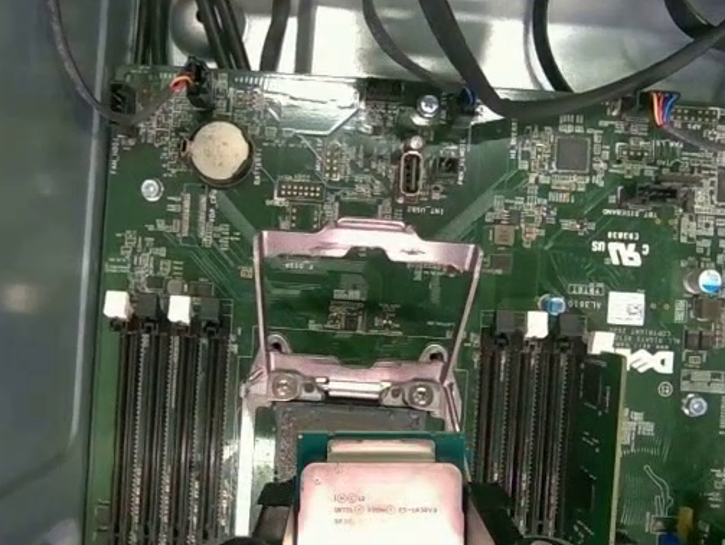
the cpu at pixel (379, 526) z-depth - 14.1 cm
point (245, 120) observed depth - 20.1 cm
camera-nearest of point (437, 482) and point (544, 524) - Point (437, 482)
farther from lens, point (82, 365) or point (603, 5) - Point (603, 5)
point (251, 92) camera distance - 20.1 cm
